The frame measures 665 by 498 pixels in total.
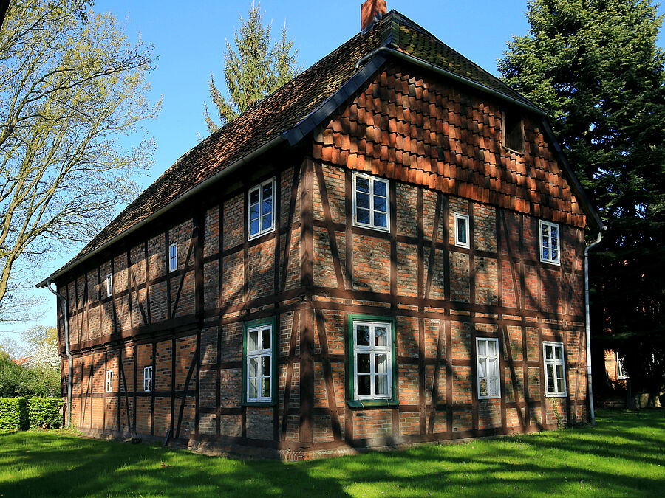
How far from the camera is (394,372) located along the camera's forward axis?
1183 centimetres

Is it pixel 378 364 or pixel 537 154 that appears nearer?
pixel 378 364

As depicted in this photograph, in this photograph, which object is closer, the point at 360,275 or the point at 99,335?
the point at 360,275

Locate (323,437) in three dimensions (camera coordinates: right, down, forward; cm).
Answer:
(-15, 311, 1062)

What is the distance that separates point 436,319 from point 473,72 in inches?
243

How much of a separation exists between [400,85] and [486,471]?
7358mm

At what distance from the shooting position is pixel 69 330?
960 inches

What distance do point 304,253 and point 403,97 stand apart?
403 cm

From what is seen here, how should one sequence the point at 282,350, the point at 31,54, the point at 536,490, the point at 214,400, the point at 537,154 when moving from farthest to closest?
the point at 31,54 → the point at 537,154 → the point at 214,400 → the point at 282,350 → the point at 536,490

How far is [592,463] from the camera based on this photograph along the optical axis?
9859 mm

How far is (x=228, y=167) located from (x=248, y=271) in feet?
6.77

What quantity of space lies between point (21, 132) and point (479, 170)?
15783 mm

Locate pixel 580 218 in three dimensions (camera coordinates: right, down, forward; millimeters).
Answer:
(6589, -805, 17188)

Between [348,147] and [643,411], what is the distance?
1519cm

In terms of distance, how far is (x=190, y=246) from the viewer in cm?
1506

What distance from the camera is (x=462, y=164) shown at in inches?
551

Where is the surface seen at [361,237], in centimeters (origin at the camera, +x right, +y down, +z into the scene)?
(54, -22, 1186)

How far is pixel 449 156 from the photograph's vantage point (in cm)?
1372

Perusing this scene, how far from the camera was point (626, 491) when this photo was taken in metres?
7.80

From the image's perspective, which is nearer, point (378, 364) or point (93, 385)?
point (378, 364)

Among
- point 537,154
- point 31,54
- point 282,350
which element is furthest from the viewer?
point 31,54

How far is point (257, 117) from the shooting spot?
57.0ft

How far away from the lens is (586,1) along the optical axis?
24.8 metres
